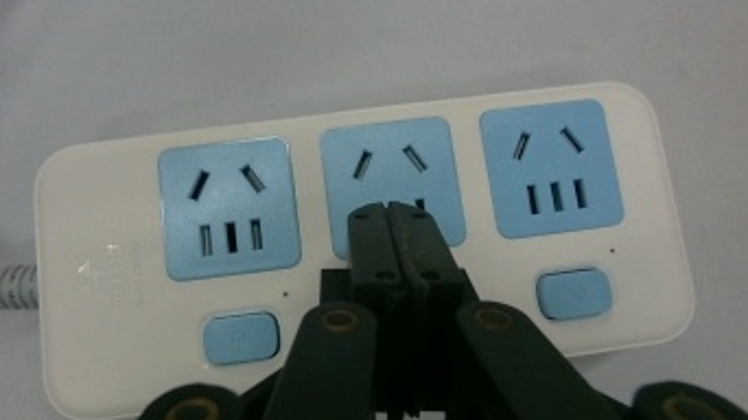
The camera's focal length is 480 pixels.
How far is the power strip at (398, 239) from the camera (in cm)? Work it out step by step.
Real span ≈ 16.8 cm
Edges: (41, 288), (672, 203)
Span in pixels = √((672 - 41)² + (288 - 203)²) = 637 px
Depth = focal length · real span / span in pixels = 480 · 16.8 / 637 = 12.7 cm
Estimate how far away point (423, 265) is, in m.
0.077
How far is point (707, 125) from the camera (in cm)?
16.2
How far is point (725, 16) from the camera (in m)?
0.167
